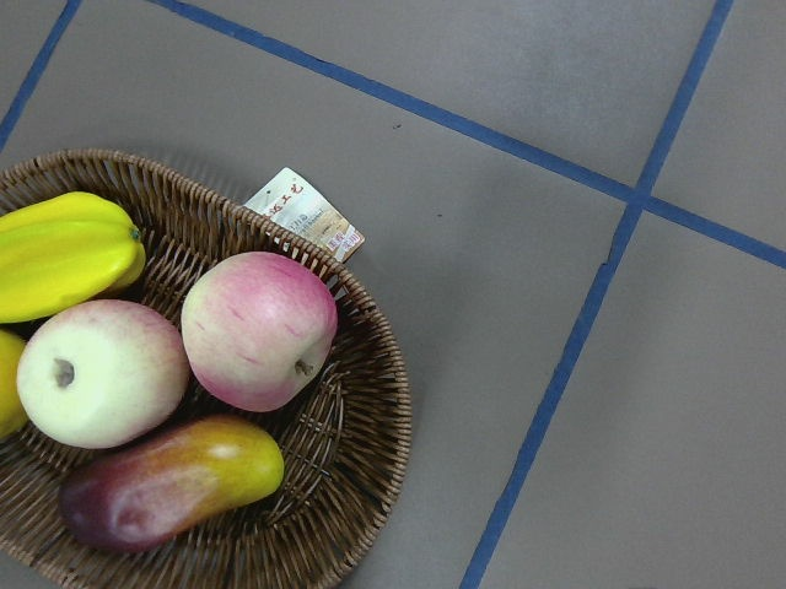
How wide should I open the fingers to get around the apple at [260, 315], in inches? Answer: Edge to edge, the apple at [260, 315] spans 3.1 in.
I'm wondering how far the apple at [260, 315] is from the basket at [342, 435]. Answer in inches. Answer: A straight line from the basket at [342, 435] to the apple at [260, 315] would be 4.2 in long.
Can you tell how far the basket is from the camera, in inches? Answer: The basket appears at a camera distance of 13.6 in.
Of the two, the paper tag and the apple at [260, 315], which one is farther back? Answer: When the paper tag and the apple at [260, 315] are compared by camera distance, the farther is the paper tag.
